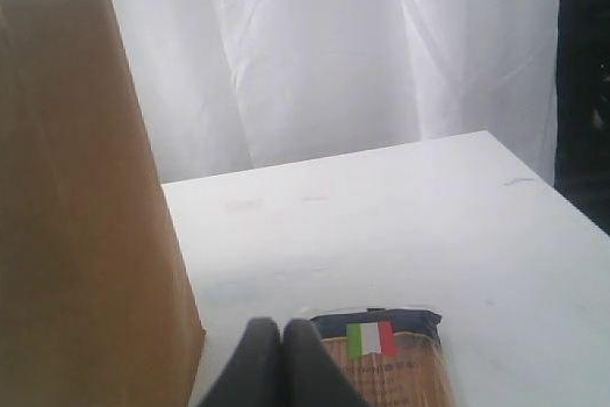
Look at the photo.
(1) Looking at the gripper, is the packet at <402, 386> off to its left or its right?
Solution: The answer is right.
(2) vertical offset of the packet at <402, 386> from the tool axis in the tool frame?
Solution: 14.0 cm down in the wrist view.
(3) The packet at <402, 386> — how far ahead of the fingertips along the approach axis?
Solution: Around 17.7 cm forward.
